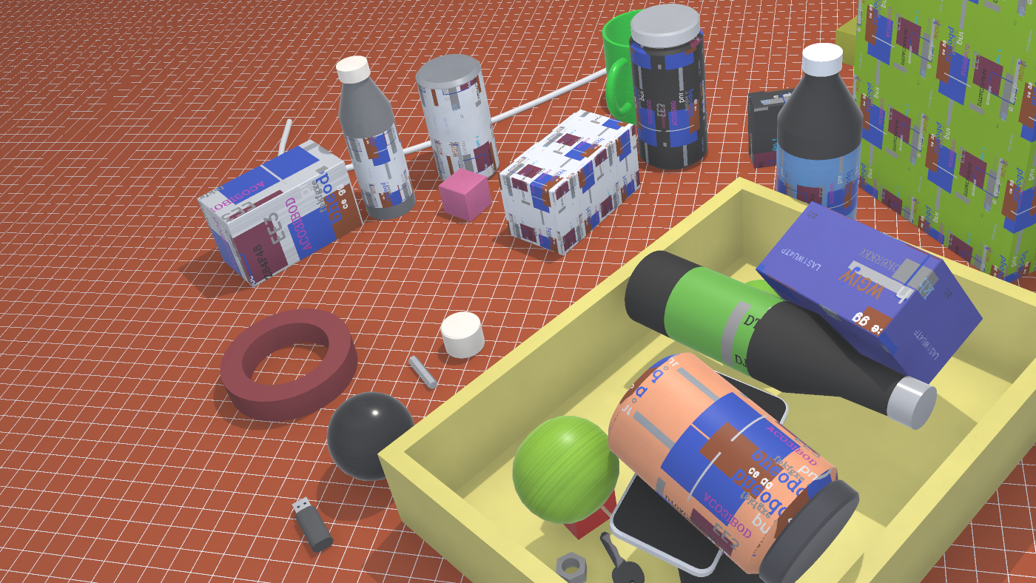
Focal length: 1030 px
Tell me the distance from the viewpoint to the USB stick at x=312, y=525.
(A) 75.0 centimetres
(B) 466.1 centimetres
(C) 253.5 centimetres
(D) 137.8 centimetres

A

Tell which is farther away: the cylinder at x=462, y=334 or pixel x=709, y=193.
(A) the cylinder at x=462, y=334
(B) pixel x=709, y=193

B

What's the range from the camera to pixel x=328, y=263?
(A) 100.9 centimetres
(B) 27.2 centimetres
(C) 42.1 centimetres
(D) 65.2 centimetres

A

